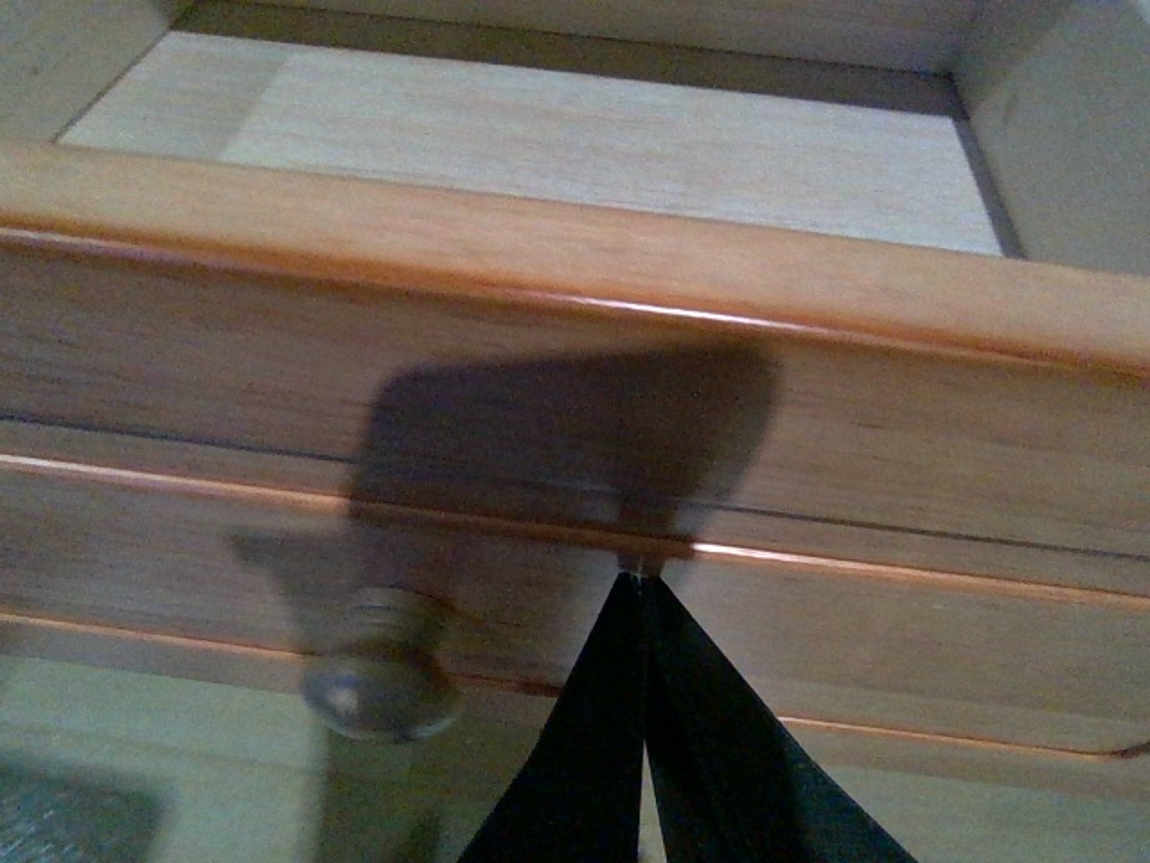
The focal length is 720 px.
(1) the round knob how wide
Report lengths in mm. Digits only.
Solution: 19
